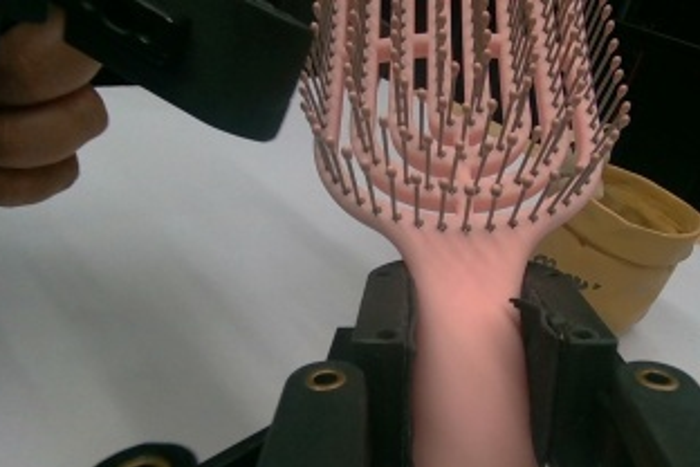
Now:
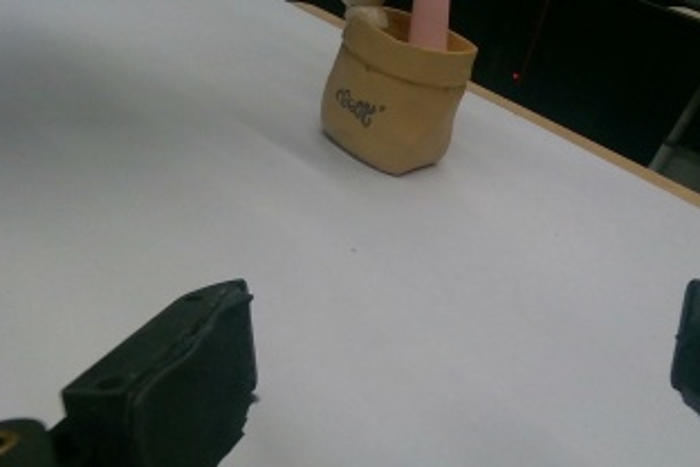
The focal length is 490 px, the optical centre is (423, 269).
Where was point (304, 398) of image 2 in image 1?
out of view
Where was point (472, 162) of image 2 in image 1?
[663, 318]
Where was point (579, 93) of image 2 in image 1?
[675, 149]
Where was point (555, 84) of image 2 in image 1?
[647, 139]
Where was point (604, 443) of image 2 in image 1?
out of view
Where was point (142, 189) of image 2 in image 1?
hidden
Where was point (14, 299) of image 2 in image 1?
out of view
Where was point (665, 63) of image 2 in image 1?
out of view
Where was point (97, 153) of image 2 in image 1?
[306, 345]
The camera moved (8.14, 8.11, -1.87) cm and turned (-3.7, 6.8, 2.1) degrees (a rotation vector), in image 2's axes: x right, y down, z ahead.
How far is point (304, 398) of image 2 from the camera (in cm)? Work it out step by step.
Match in image 1: out of view, so can't triangulate
Depth by eye ~ 16.3 cm
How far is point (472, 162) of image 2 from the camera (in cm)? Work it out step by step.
Match in image 1: (663, 318)
Lens distortion: small
Corrected for the turn = (663, 318) rotated by (3.7, -6.8, -2.1) degrees = (595, 277)
Parallax in x = 595 - 472 = 123 px
Pixels from centre = 595 - 423 = 172 px
Depth = (focal length * move right - pixels from centre * move ahead) / parallax = (490 * 8.14 - 172 * (-1.87)) / 123 = (3988.6 - (-321.64)) / 123 = 4310.24 / 123 = 35.0 cm
